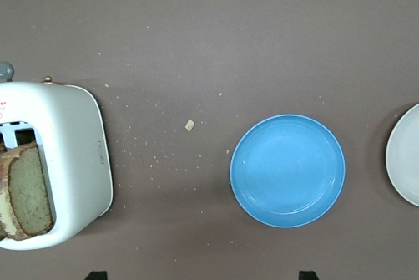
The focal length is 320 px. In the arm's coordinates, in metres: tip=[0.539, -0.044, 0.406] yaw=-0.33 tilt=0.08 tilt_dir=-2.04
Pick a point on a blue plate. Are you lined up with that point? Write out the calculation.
Blue plate: pixel (288, 170)
Going straight down, the gripper lands at: (221, 151)
Offset right in the picture ≈ 0.118 m
Offset up in the picture ≈ -0.036 m
Picture right, in the arm's axes = (cos(yaw), sin(yaw)) = (cos(-0.33), sin(-0.33)) = (0.946, -0.324)
Picture up, in the arm's axes = (-sin(yaw), cos(yaw)) = (0.324, 0.946)
Move = offset right × picture right + offset up × picture up = 0.118 × (0.946, -0.324) + (-0.036) × (0.324, 0.946) = (0.100, -0.072) m
New position = tip + move = (0.539, -0.044) + (0.100, -0.072) = (0.639, -0.116) m
Distance to move = √(0.100² + (-0.072)²) = 0.123 m
Lined up (within 0.02 m)? 0.123 ≥ 0.02, so no
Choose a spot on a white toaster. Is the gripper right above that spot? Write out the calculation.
White toaster: pixel (73, 161)
Going straight down, the gripper lands at: (221, 151)
Offset right in the picture ≈ -0.197 m
Offset up in the picture ≈ 0.013 m, after correcting for the viewing angle (in raw pixels, the point is below the landing spot)
Picture right, in the arm's axes = (cos(yaw), sin(yaw)) = (cos(-0.33), sin(-0.33)) = (0.946, -0.324)
Picture up, in the arm's axes = (-sin(yaw), cos(yaw)) = (0.324, 0.946)
Move = offset right × picture right + offset up × picture up = -0.197 × (0.946, -0.324) + 0.013 × (0.324, 0.946) = (-0.182, 0.076) m
New position = tip + move = (0.539, -0.044) + (-0.182, 0.076) = (0.357, 0.032) m
Distance to move = √((-0.182)² + 0.076²) = 0.197 m
Lined up (within 0.02 m)? 0.197 ≥ 0.02, so no
